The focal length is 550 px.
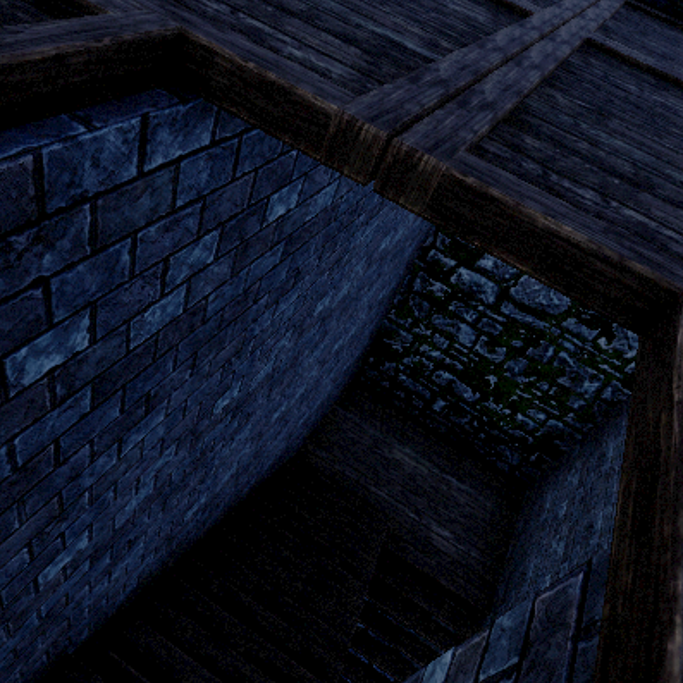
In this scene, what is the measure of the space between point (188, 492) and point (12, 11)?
3418 mm

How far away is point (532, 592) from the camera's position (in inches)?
302

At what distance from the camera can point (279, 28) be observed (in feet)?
6.75

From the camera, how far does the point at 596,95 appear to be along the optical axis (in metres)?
2.87

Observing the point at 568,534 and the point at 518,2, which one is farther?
the point at 568,534

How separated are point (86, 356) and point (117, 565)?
7.42 ft

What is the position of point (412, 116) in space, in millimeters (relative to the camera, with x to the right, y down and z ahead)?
(190, -635, 1724)

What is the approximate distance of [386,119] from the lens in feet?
5.36

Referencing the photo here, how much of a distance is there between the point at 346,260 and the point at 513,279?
5.03 meters

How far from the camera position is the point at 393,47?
2.34 meters

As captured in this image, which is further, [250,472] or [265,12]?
[250,472]

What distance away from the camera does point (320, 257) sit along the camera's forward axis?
13.2 ft

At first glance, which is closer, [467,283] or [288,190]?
[288,190]

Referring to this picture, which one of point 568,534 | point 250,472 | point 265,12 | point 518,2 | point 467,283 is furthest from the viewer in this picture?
point 467,283

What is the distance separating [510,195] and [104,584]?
11.2 feet

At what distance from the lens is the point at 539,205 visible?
5.04ft

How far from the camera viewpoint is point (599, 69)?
332cm

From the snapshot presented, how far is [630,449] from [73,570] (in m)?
2.81

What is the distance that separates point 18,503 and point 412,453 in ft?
30.0

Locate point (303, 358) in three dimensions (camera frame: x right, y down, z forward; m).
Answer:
(-0.40, 0.20, 5.48)

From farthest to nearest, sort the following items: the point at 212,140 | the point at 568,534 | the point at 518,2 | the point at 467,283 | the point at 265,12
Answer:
the point at 467,283
the point at 568,534
the point at 518,2
the point at 265,12
the point at 212,140

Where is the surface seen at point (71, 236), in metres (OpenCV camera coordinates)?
(-0.75, -0.29, 1.50)

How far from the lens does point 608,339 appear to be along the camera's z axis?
899 centimetres
